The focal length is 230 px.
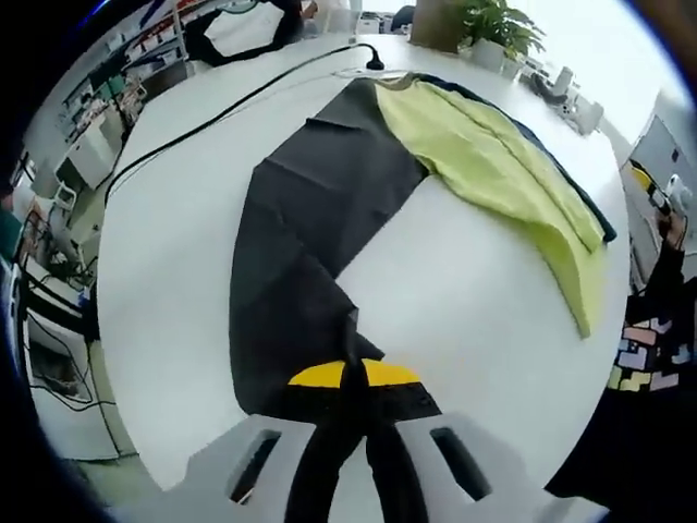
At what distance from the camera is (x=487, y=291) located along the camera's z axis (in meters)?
0.144

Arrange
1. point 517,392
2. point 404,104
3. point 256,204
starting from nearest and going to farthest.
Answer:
point 517,392, point 256,204, point 404,104

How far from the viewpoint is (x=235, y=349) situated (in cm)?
11.7

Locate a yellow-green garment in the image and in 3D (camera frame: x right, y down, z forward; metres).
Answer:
[491,163], at (0.141, -0.099, 0.194)

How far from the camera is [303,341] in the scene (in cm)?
12.1

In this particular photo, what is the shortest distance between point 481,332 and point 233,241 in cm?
18.8

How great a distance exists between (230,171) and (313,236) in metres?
0.121

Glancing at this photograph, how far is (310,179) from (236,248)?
3.23 inches

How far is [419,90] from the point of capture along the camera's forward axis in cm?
28.3

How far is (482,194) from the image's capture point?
0.178 metres

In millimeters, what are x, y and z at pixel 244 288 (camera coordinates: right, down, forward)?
(-72, 19, 134)

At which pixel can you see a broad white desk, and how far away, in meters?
(467, 293), 0.143 meters

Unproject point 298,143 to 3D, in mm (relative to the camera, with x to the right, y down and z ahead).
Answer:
(-58, -116, 204)

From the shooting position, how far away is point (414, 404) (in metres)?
0.068

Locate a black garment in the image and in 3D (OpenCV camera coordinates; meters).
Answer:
[310,234], at (-0.031, -0.017, 0.155)

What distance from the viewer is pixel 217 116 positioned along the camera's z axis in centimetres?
23.8

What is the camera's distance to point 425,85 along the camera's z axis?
0.296m

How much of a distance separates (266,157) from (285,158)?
0.021 metres

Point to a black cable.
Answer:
(224, 114)

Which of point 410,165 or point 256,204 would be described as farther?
point 410,165

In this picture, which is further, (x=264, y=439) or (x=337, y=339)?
(x=337, y=339)
